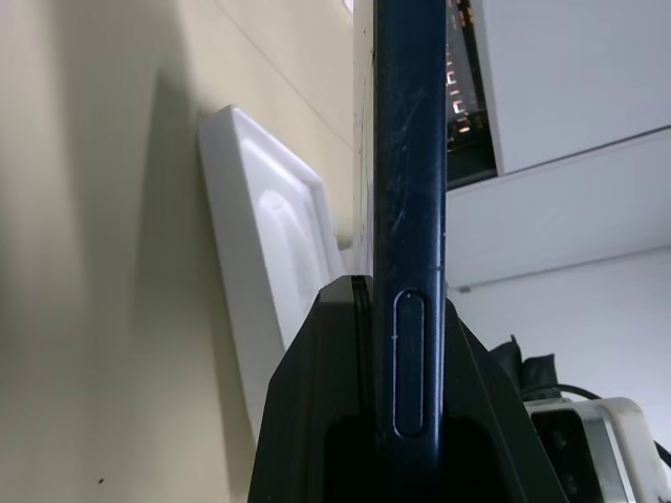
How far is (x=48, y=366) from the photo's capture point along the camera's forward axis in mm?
106

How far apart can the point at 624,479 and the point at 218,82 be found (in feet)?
0.835

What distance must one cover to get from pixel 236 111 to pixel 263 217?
56 mm

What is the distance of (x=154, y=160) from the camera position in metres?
0.160

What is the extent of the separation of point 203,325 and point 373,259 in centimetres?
11.7

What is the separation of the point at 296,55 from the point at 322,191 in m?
0.131

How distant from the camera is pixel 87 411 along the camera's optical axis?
111 millimetres

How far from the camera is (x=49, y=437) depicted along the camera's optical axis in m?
0.101

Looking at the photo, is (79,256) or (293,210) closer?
(79,256)

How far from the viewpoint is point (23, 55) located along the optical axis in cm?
12.1

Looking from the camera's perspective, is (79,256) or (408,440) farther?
(79,256)

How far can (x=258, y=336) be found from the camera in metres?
0.178

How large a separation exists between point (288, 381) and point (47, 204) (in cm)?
9.7

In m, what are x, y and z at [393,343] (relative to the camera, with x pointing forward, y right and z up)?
(0.059, 0.008, -0.013)

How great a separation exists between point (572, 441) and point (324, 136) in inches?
11.18

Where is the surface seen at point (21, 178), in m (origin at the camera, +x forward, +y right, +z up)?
(0.112, -0.086, 0.021)

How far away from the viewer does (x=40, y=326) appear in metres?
0.106

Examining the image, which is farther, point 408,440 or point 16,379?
point 16,379

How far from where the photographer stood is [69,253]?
0.119 m

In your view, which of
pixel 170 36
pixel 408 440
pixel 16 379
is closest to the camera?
pixel 408 440

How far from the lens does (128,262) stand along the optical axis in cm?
13.7

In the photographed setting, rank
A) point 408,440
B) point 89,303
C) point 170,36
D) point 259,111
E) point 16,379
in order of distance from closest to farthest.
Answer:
point 408,440, point 16,379, point 89,303, point 170,36, point 259,111

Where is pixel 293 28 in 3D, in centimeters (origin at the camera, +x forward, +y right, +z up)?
(35.5, -3.7, 19.5)
